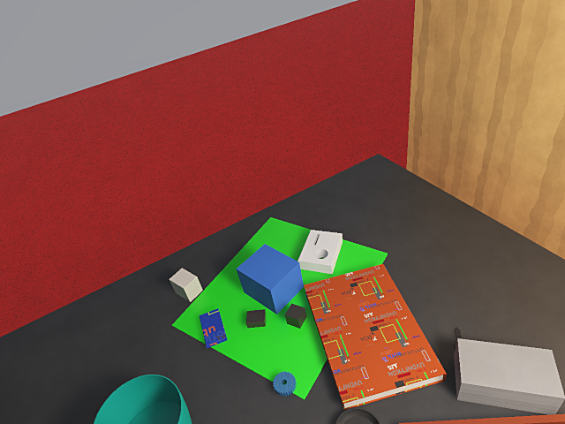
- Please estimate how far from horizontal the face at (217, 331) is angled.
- 0°
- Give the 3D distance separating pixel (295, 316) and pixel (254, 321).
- 6.5 centimetres
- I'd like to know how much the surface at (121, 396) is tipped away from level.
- 87°
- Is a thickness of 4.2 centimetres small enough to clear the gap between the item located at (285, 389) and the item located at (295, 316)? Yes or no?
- Yes
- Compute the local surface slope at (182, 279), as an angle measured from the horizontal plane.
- 0°
